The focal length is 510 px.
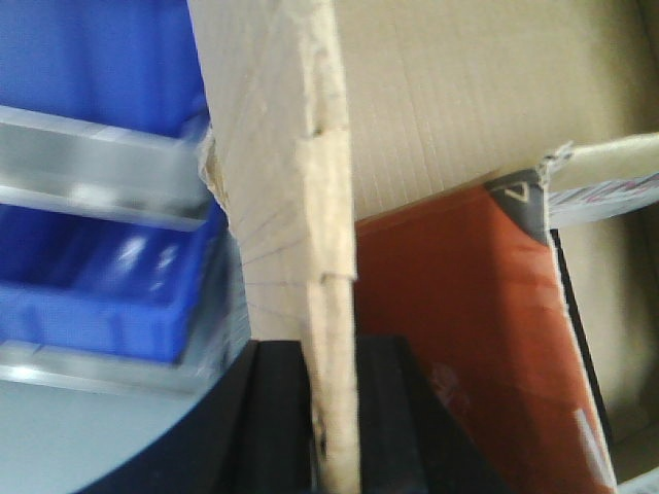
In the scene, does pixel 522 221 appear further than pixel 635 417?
No

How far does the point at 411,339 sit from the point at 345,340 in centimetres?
14.8

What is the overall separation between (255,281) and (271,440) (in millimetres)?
86

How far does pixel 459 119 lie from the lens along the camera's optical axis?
0.994 feet

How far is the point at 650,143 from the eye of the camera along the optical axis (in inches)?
6.29

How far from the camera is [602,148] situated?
5.96 inches

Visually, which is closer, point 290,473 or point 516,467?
point 290,473

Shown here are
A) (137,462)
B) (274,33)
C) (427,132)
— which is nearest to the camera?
(137,462)

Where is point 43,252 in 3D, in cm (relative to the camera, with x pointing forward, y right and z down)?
(94.2, -50.3, 5.2)

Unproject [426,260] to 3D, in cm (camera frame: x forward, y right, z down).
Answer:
(19.7, 4.2, 1.4)

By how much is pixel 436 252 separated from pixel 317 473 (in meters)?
0.120

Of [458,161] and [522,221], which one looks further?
[458,161]

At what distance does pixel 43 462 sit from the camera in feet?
3.158

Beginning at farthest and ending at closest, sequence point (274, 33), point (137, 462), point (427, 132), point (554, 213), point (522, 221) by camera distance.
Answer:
point (427, 132), point (554, 213), point (522, 221), point (274, 33), point (137, 462)

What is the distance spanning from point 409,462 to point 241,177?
10.1cm

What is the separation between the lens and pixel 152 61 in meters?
0.428

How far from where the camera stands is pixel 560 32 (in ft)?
1.064

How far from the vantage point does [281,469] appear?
0.074 meters

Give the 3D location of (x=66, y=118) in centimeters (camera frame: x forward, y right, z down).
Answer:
(47.5, -23.2, -9.8)

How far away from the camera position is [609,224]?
0.325m

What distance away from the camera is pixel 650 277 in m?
0.329

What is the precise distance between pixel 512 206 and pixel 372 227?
105 millimetres

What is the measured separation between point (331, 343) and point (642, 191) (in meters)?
0.199
